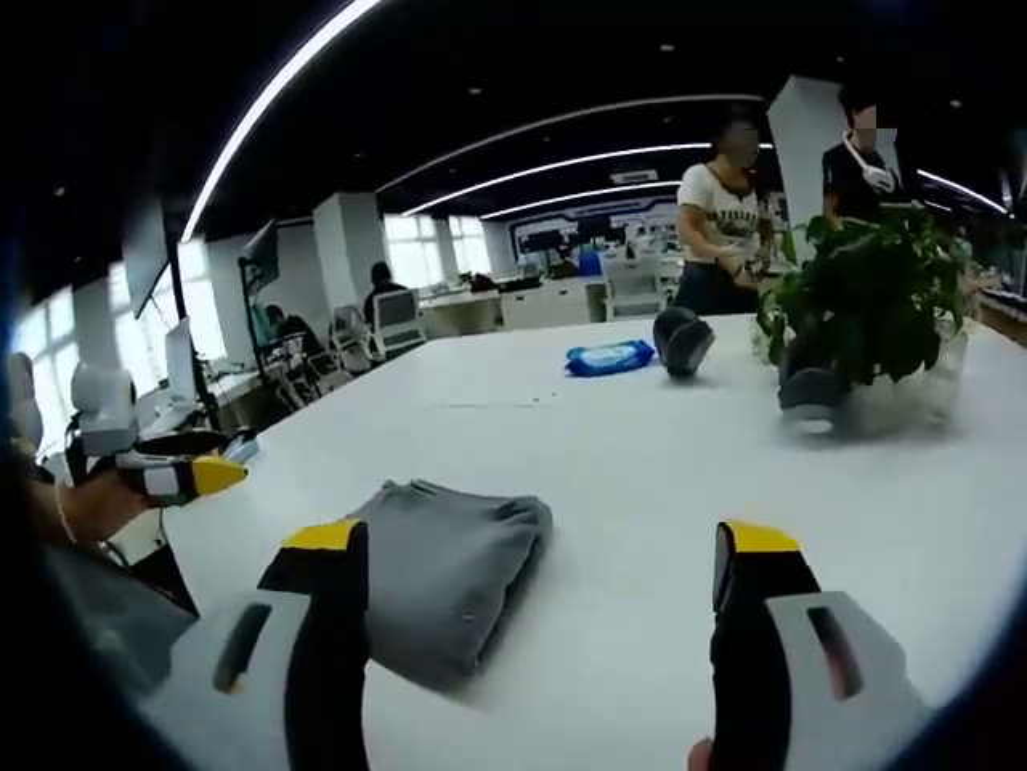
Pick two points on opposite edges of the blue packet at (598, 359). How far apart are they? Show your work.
Actual size: about 18.2 cm
Endpoints: (565, 364), (654, 353)
Apparent size = sqrt((654 - 565)^2 + (364 - 353)^2) = 90 px
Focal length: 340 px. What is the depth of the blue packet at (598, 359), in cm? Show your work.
Depth = focal length * actual size / apparent size = 340 * 18.2 / 90 = 68.8 cm
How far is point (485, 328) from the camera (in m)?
3.997
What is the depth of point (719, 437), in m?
0.370
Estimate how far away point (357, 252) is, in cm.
427.7
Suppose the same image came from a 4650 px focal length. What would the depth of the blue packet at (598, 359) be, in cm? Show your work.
Depth = focal length * actual size / apparent size = 4650 * 18.2 / 90 = 940.3 cm
